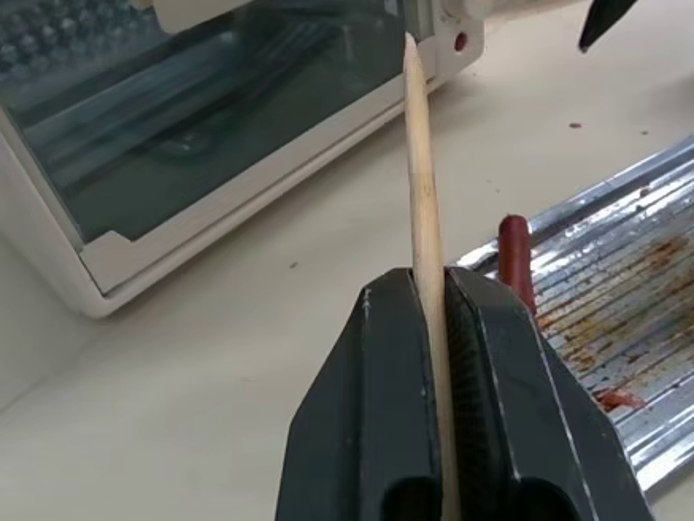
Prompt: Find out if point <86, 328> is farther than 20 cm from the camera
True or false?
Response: True.

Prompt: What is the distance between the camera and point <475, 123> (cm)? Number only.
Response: 41.4

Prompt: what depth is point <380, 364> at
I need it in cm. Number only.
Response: 6.8

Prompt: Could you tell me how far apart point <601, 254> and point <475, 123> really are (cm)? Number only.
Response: 14.6

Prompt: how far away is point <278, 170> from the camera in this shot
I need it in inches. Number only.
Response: 13.5

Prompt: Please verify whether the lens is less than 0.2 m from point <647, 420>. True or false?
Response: False.

